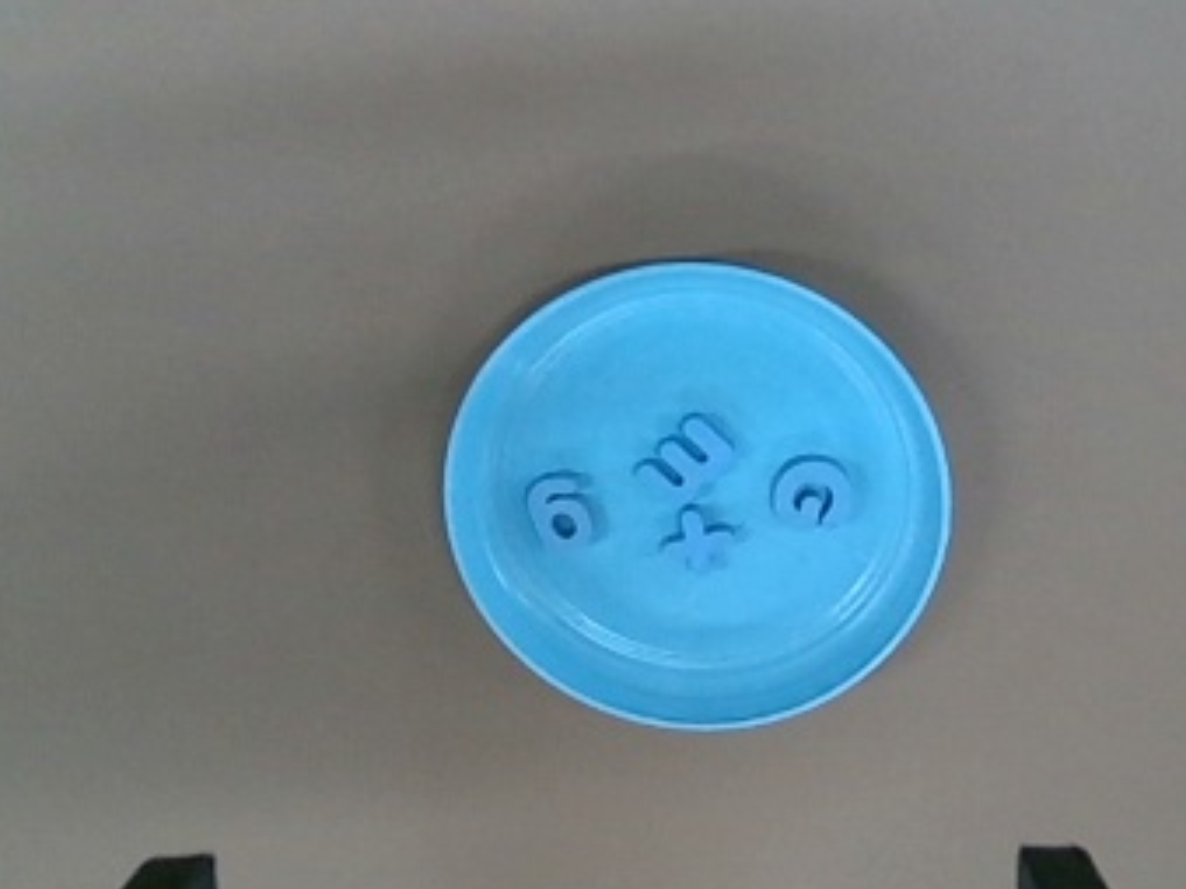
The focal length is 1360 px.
breadth of the blue plate at x=694, y=470 = 7.7 inches.
